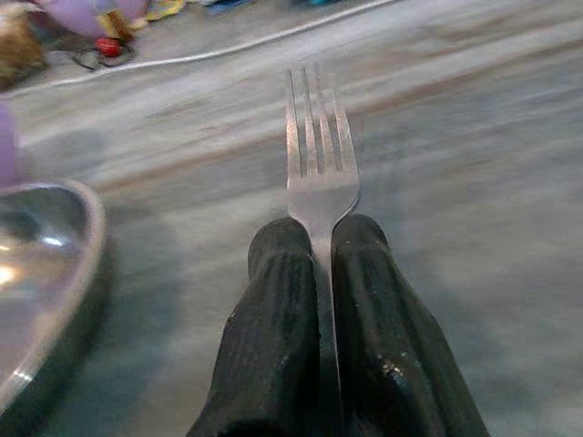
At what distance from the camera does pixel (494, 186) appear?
Looking through the camera, pixel (494, 186) is about 11.4 cm away.

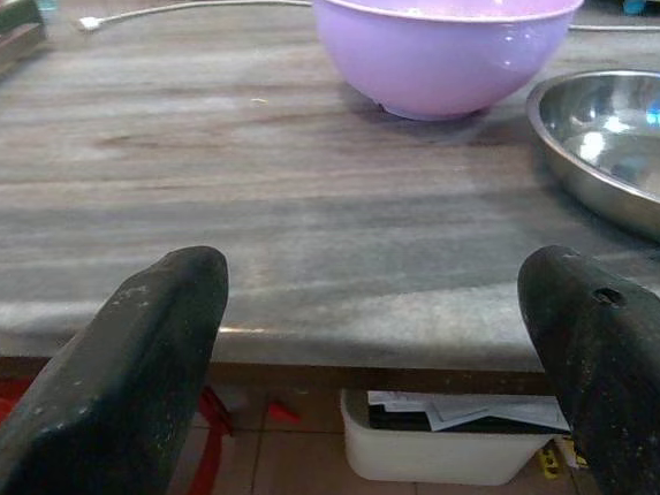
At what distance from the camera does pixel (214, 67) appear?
Looking through the camera, pixel (214, 67) is about 31.7 cm away.

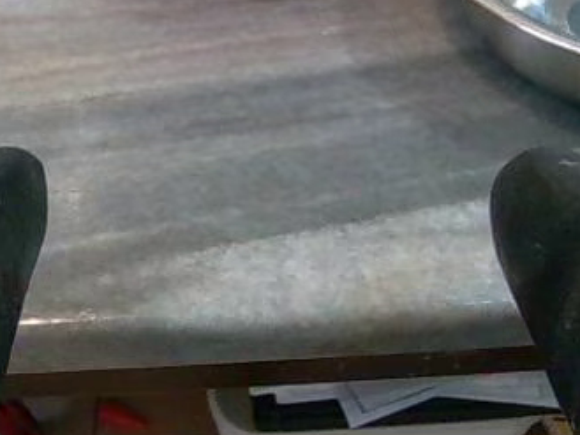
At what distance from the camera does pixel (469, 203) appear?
Looking through the camera, pixel (469, 203) is about 16.6 cm away.

